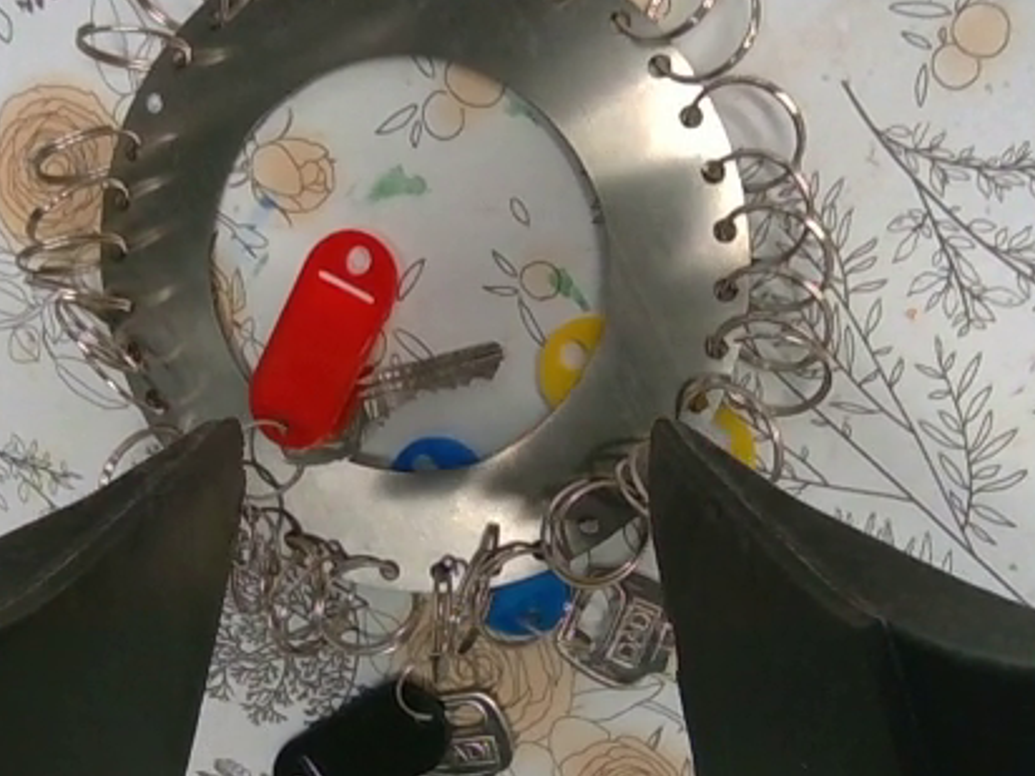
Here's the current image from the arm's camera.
camera-to-red-headed key distance: 209 millimeters.
object length the red-headed key: 49 millimeters.
width of the red-headed key in scene: 21 millimeters.
the black tag seen at (385, 737) ↔ the red-headed key seen at (340, 302) distance: 99 millimeters.
